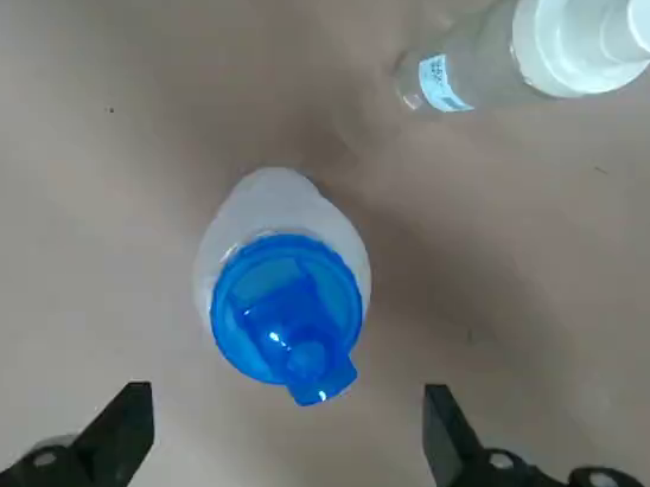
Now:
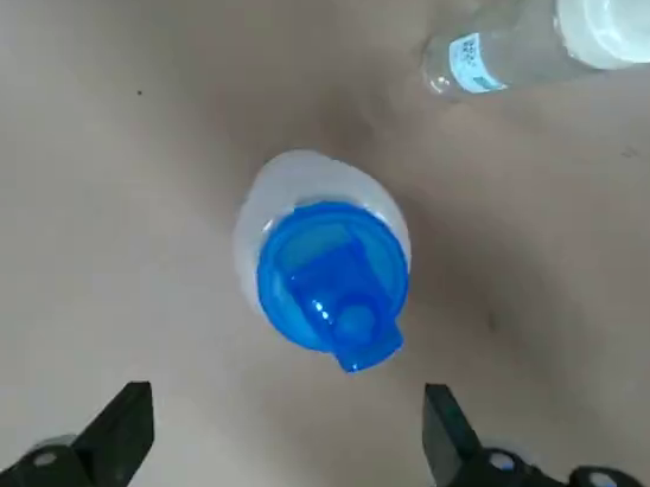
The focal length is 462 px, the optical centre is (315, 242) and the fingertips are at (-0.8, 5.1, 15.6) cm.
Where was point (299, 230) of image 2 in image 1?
[252, 265]
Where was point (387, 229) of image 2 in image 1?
[341, 263]
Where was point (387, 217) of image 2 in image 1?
[343, 249]
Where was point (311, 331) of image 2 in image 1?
[263, 364]
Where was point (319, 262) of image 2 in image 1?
[269, 296]
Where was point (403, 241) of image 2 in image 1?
[360, 273]
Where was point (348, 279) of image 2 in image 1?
[300, 314]
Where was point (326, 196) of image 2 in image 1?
[283, 227]
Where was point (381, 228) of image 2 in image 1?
[335, 263]
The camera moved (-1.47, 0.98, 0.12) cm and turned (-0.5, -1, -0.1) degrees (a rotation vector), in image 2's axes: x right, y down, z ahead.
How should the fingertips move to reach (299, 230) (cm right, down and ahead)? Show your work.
Same point in image 1: (252, 265)
Lens distortion: small
With the camera's turn undone = (252, 265) rotated by (0.5, 1, 0.1) degrees = (260, 261)
Shift in x = 260 - 299 = -39 px
Pixels from centre = 260 - 315 = -55 px
Depth = (focal length * move right - pixels from centre * move ahead) / shift = (462 * (-1.47) - (-55) * 0.12) / (-39) = (-679.14 - (-6.6)) / (-39) = -672.54 / (-39) = 17.2 cm
Right of the camera = (x - centre x) * depth / focal length = (299 - 315) * 17.2 / 462 = -0.6 cm
Down from the camera = (y - centre y) * depth / focal length = (230 - 242) * 17.2 / 462 = -0.4 cm
Offset = (right, down, depth) - fingertips = (-0.6, -0.4, 17.2) - (-0.8, 5.1, 15.6) = (0.2, -5.5, 1.6) cm
Between the fingers? no
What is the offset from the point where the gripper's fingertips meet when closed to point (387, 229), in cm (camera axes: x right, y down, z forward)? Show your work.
Same point in image 1: (341, 263)
Lens distortion: small
With the camera's turn undone = (341, 263) rotated by (0.5, 1, 0.1) degrees = (349, 259)
Shift in x = 349 - 387 = -38 px
Pixels from centre = 349 - 315 = 34 px
Depth = (focal length * move right - pixels from centre * move ahead) / shift = (462 * (-1.47) - 34 * 0.12) / (-38) = (-679.14 - 4.08) / (-38) = -683.22 / (-38) = 18.0 cm
Right of the camera = (x - centre x) * depth / focal length = (387 - 315) * 18.0 / 462 = 2.8 cm
Down from the camera = (y - centre y) * depth / focal length = (229 - 242) * 18.0 / 462 = -0.5 cm
Offset = (right, down, depth) - fingertips = (2.8, -0.5, 18.0) - (-0.8, 5.1, 15.6) = (3.6, -5.6, 2.4) cm
Between the fingers? no
